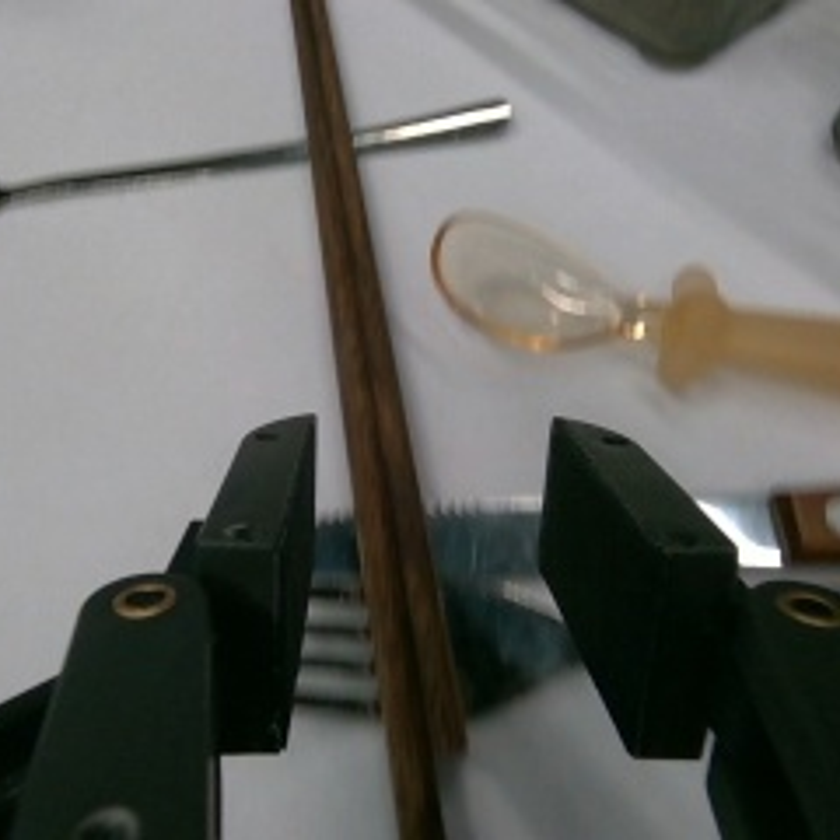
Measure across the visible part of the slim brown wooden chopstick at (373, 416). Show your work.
Physical size ≈ 1.2 cm
Edge pixels: (343, 421), (402, 412)
Size in the image = √((402 - 343)² + (421 - 412)²) = 60 px
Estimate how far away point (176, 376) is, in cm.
16.8
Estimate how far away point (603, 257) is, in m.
0.171
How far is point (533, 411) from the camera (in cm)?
15.5
